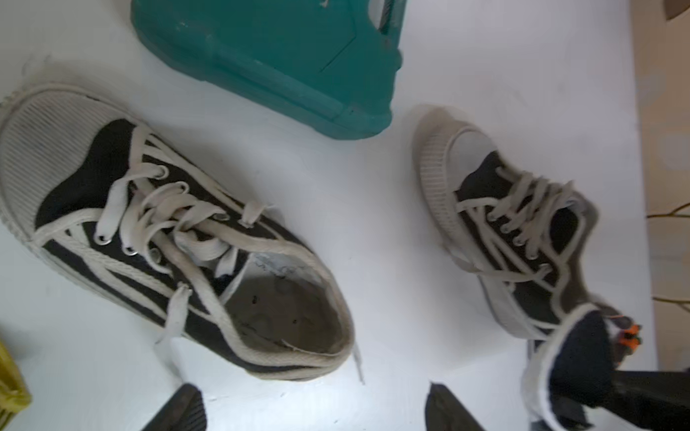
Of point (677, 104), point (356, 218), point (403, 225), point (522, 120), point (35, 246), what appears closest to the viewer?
point (35, 246)

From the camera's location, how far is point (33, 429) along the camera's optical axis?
0.18 meters

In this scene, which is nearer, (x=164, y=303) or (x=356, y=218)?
(x=164, y=303)

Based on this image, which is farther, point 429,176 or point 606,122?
point 606,122

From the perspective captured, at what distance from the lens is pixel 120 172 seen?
0.17 meters

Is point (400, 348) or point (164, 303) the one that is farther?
point (400, 348)

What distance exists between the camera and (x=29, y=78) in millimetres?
184

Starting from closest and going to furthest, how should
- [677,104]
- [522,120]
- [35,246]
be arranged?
1. [35,246]
2. [522,120]
3. [677,104]

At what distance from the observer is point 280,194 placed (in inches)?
10.39

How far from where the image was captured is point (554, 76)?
1.561 ft

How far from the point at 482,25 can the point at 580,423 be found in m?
0.38

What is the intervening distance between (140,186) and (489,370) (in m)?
0.39

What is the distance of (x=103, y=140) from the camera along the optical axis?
0.17m

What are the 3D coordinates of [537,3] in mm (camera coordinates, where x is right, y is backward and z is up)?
(252, -464, 263)

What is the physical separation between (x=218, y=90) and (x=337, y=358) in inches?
7.68

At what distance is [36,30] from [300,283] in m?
0.23

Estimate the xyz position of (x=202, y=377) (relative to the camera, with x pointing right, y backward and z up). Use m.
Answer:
(-0.102, -0.228, -0.108)

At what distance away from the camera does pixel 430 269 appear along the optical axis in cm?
34.4

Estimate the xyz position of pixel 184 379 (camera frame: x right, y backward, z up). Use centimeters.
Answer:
(-11.2, -22.2, -10.7)

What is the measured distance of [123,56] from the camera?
0.689 feet

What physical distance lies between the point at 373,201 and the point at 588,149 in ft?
1.26

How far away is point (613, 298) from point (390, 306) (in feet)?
1.35

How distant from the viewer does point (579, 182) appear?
1.625ft
